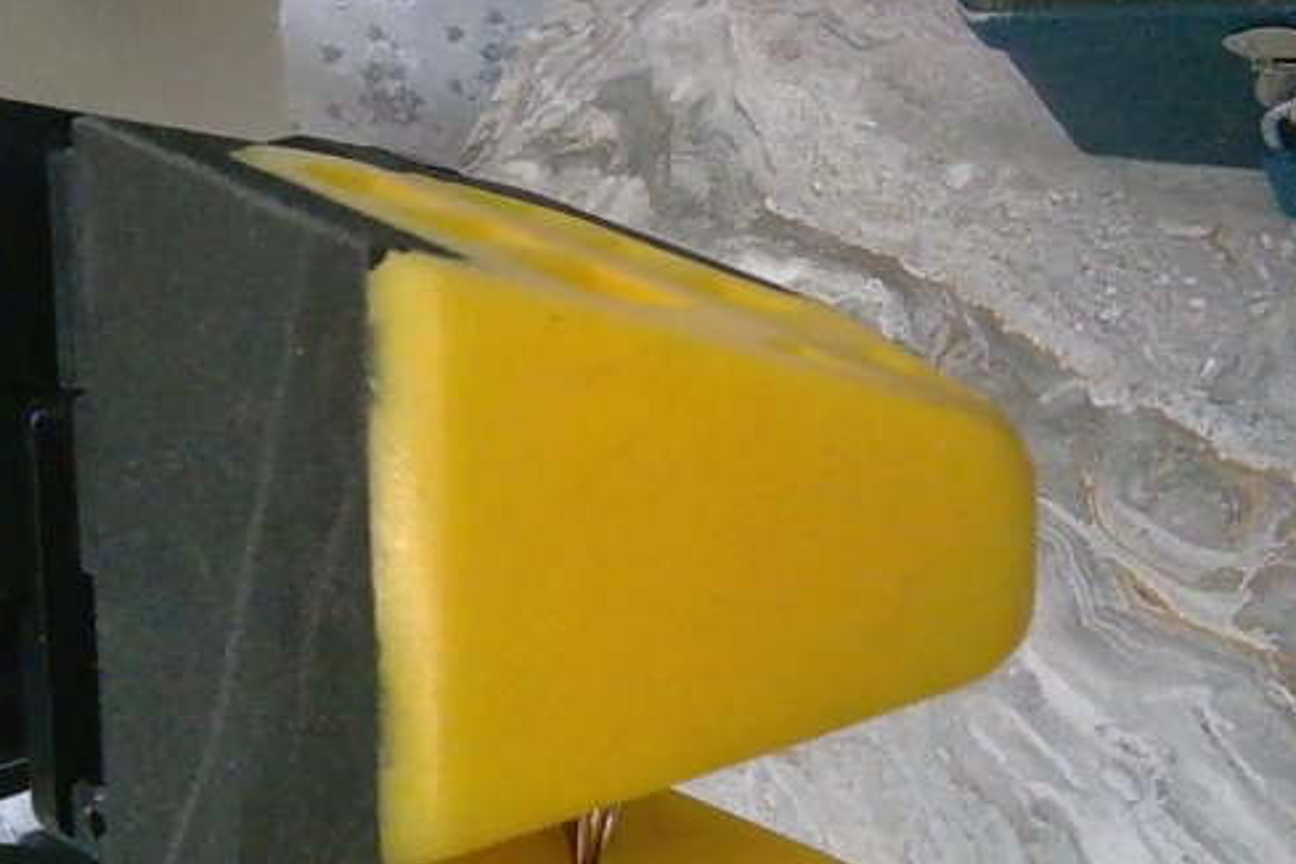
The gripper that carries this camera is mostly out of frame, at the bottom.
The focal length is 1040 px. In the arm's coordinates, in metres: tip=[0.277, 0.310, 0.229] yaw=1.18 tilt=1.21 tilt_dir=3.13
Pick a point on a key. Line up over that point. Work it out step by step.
Key: pixel (581, 849)
Going straight down, the gripper lands at: (579, 833)
Error right in the image ≈ 0.012 m
Error up in the image ≈ -0.006 m
Image right, in the arm's axes = (cos(yaw), sin(yaw)) = (cos(1.18), sin(1.18)) = (0.381, 0.925)
Image up, in the arm's axes = (-sin(yaw), cos(yaw)) = (-0.925, 0.381)
Move = error right · image right + error up · image up = 0.012 · (0.381, 0.925) + (-0.006) · (-0.925, 0.381) = (0.010, 0.009) m
Target = tip + move = (0.277, 0.310) + (0.010, 0.009) = (0.287, 0.319) m
Length of the move = √(0.010² + 0.009²) = 0.013 m
Already lined up (within 0.02 m)? 0.013 < 0.02, so yes
